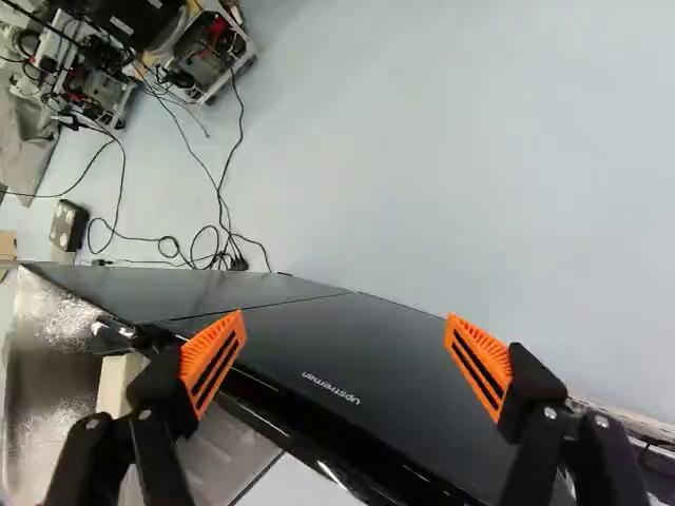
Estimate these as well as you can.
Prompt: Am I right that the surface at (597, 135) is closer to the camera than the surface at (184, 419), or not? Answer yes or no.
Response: no

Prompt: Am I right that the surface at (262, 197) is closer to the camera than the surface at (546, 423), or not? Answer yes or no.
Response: no

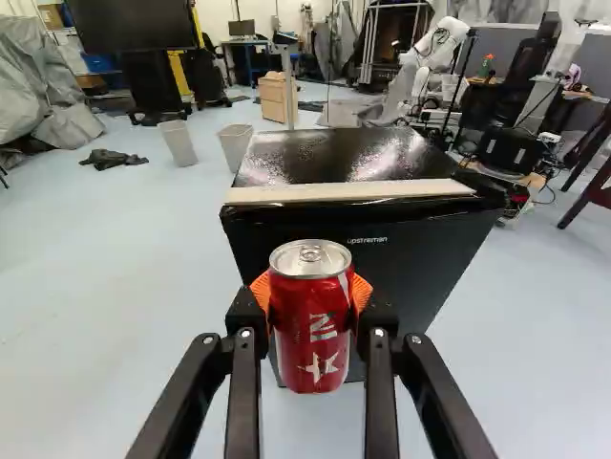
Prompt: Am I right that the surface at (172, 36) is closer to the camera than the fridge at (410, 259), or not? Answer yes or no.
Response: no

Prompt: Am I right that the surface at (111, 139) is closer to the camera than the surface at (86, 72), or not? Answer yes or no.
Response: yes

